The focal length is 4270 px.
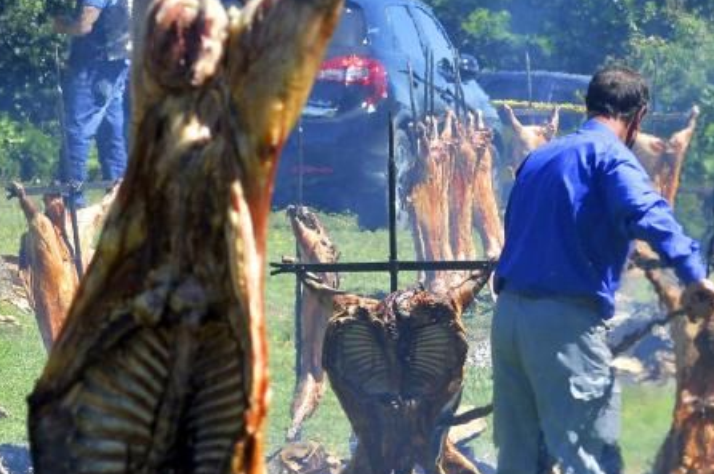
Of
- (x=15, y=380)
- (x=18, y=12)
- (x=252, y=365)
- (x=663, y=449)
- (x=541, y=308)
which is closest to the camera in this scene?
(x=252, y=365)

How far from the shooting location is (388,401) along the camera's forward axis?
59.3 ft

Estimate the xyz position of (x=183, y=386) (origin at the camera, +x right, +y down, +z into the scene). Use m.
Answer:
(-0.35, 0.30, 8.62)

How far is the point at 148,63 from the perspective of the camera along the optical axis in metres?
8.66

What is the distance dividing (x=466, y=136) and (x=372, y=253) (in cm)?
525

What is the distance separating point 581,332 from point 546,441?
0.60m

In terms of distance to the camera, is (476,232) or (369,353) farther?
(476,232)

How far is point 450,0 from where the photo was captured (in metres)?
52.6

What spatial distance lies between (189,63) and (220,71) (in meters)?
0.07

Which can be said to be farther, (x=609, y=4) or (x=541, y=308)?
(x=609, y=4)

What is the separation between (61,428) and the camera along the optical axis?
8.86 m

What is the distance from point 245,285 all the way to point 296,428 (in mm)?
14922

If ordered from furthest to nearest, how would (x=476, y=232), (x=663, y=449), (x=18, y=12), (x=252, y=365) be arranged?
(x=18, y=12) → (x=476, y=232) → (x=663, y=449) → (x=252, y=365)

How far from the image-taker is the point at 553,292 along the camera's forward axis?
16.1m

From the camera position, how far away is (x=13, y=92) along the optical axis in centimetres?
4693

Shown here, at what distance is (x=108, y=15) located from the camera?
30.5 meters

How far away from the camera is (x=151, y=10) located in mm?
8781

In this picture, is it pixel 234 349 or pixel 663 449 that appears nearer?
pixel 234 349

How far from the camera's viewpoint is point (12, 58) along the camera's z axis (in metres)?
46.0

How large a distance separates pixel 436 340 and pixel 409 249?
56.4ft

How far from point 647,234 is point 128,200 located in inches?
286

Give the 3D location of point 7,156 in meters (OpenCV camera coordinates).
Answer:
(-3.57, -0.82, 43.81)

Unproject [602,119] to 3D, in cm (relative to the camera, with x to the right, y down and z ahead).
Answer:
(95, -45, 1645)
